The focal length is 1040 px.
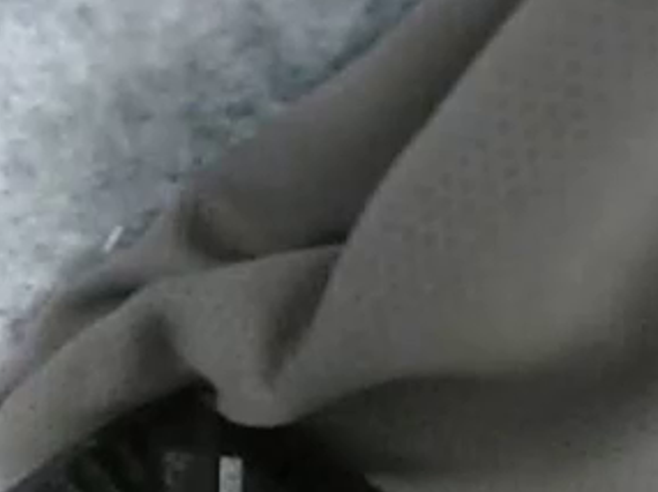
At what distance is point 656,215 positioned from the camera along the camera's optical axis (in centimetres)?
10.4

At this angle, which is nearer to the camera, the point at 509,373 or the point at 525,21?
the point at 525,21

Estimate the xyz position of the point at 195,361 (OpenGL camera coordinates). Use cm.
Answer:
(-1.4, -1.3, -11.2)

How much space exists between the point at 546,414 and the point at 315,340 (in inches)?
1.12

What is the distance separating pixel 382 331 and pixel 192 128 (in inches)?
1.12

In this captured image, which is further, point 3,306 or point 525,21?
point 3,306

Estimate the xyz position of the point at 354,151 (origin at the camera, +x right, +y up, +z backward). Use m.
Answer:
(0.002, 0.009, -0.102)

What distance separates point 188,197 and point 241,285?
1.1 centimetres

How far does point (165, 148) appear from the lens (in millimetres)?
107

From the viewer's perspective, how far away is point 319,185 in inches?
4.07

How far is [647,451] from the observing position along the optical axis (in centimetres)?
11.8

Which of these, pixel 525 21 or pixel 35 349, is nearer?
pixel 525 21

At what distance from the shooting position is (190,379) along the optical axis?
0.117m

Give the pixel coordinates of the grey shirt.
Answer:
[624,227]

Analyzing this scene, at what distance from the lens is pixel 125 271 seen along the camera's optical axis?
11.0 centimetres

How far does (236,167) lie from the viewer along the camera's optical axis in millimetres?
106

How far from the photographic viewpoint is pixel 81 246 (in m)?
0.113
